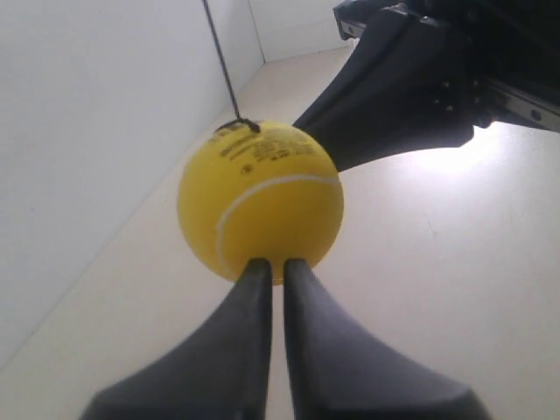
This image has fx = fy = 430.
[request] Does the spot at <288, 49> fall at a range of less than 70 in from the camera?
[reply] Yep.
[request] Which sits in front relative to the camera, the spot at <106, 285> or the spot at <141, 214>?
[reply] The spot at <106, 285>.
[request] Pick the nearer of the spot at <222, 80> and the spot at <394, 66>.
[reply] The spot at <394, 66>.
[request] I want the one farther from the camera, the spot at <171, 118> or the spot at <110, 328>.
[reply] The spot at <171, 118>.
